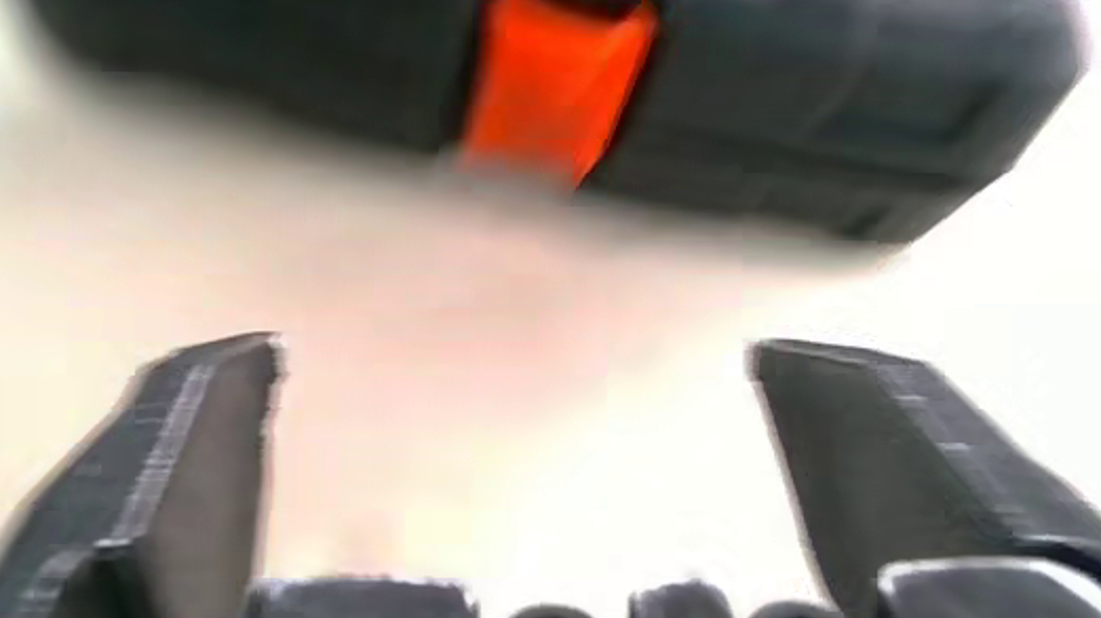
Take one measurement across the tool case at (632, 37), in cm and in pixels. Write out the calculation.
Actual size ≈ 21.2 cm
Opposite edges: (60, 37), (1074, 37)
Apparent size = 1074 - 60 = 1014 px
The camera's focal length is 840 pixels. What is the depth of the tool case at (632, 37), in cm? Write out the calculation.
Depth = focal length × actual size / apparent size = 840 × 21.2 / 1014 = 17.6 cm
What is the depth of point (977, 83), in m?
0.168
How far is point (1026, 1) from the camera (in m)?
0.175
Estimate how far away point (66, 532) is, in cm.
6.4
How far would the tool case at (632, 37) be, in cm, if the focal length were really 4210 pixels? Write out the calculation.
Depth = focal length × actual size / apparent size = 4210 × 21.2 / 1014 = 88.0 cm
